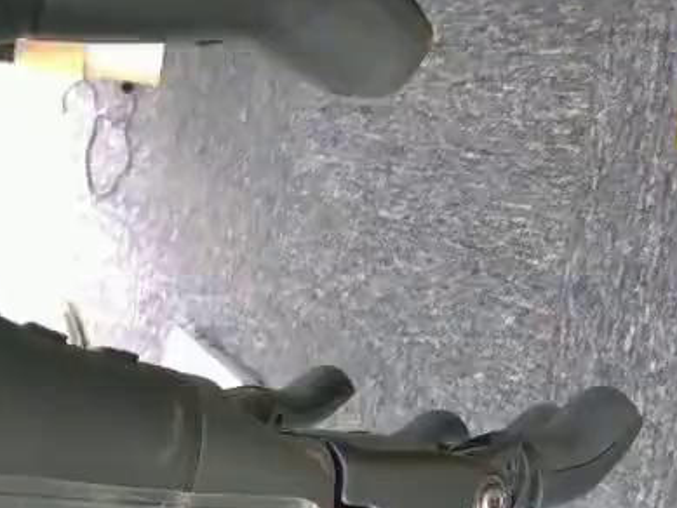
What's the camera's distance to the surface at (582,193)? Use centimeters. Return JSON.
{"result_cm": 65.3}
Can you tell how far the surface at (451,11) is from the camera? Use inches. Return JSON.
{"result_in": 30.7}
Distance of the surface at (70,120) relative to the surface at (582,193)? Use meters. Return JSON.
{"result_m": 1.377}
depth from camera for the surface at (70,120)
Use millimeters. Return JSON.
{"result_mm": 1743}
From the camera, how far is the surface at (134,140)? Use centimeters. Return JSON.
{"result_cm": 145.1}
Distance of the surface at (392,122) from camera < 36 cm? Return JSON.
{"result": false}
